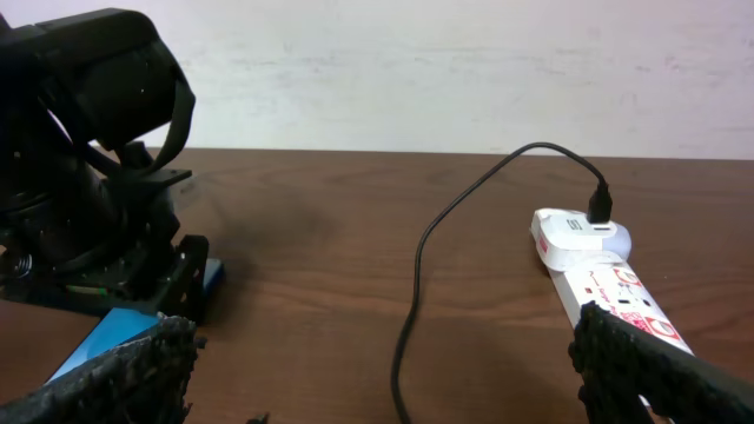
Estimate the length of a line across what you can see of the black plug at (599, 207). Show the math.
Actual size: about 3.4 cm
Opposite edges: (597, 222), (603, 183)
Size in the image = sqrt((603 - 597)^2 + (222 - 183)^2) = 39 px
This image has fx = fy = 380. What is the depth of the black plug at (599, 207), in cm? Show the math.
Depth = focal length * actual size / size in the image = 380 * 3.4 / 39 = 33.1 cm
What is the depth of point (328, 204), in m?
0.483
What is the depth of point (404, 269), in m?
0.373
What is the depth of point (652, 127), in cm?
56.1
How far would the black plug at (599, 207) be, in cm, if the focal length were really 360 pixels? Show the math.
Depth = focal length * actual size / size in the image = 360 * 3.4 / 39 = 31.4 cm
